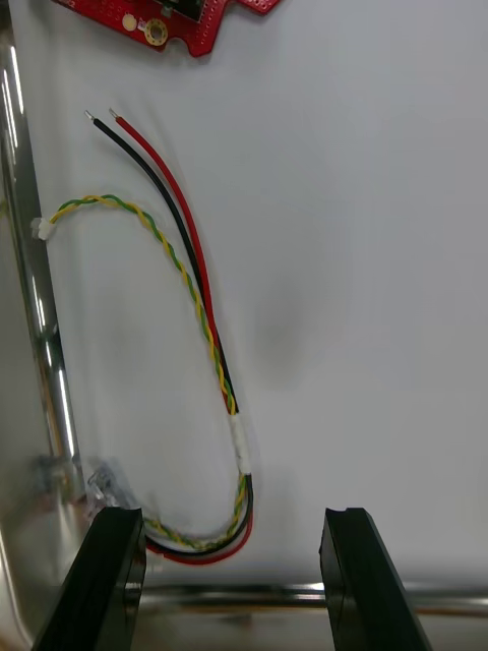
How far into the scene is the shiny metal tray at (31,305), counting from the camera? 12.8 centimetres.
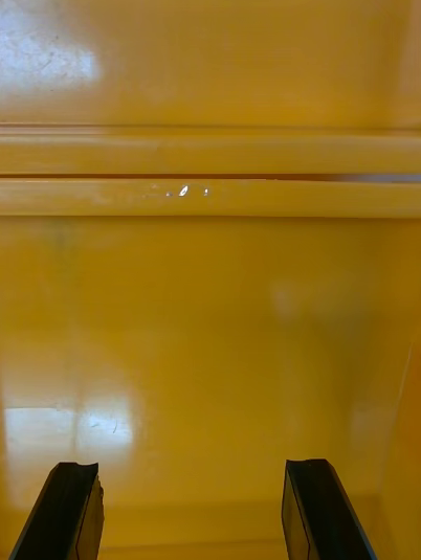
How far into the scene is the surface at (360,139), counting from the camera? 16.8 centimetres.
